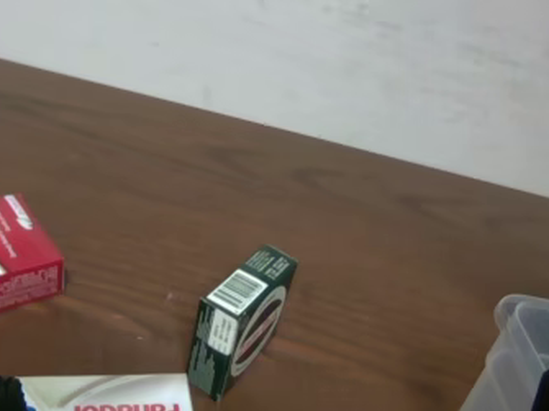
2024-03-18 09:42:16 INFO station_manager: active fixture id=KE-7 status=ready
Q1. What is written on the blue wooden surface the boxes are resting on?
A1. The surface is brown, with no visible writing

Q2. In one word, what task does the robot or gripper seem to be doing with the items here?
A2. Sorting

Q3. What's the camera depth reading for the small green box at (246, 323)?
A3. Roughly 266 mm.

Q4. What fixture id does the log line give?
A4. KE-7

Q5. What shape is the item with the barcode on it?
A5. A rectangular box

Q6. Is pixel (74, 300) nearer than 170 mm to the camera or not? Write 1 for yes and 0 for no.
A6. 0

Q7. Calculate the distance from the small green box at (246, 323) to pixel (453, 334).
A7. About 190 mm apart.

